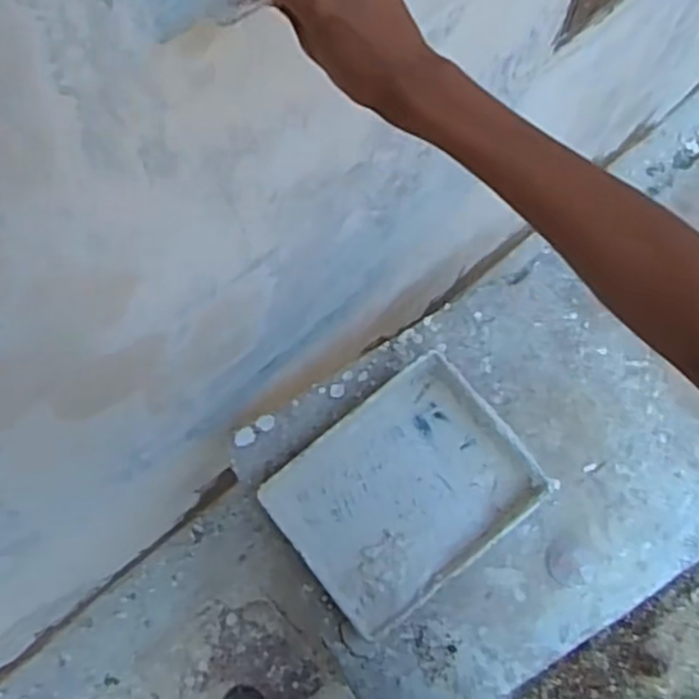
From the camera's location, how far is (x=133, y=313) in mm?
773

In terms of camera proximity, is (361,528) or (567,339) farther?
(567,339)

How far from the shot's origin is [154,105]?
0.562m

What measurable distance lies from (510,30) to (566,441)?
0.629 metres

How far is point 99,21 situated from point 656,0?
107.7 centimetres

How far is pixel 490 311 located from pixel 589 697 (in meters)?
1.079

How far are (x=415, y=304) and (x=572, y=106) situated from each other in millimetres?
511

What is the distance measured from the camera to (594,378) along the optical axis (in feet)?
3.947

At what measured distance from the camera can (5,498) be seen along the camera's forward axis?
2.915 feet

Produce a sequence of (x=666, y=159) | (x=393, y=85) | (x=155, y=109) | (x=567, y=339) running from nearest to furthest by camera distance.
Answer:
1. (x=393, y=85)
2. (x=155, y=109)
3. (x=567, y=339)
4. (x=666, y=159)

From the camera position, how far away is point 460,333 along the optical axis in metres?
1.211

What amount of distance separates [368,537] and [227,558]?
0.647 m

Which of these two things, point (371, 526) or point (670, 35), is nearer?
point (371, 526)

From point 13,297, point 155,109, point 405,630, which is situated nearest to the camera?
point 155,109

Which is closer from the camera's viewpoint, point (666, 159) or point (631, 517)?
point (631, 517)

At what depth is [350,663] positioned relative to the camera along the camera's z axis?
1.096m

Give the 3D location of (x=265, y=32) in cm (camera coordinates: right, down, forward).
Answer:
(-6.6, -25.1, 57.5)

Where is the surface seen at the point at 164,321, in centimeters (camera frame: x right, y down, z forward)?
(-21.2, -3.1, 83.1)

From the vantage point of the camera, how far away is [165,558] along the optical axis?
1643 millimetres

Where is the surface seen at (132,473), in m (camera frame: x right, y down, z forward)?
(-0.340, 0.193, 1.136)

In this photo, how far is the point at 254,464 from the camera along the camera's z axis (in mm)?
1153

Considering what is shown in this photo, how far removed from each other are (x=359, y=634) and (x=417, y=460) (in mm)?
272

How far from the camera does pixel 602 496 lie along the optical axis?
115.4 cm
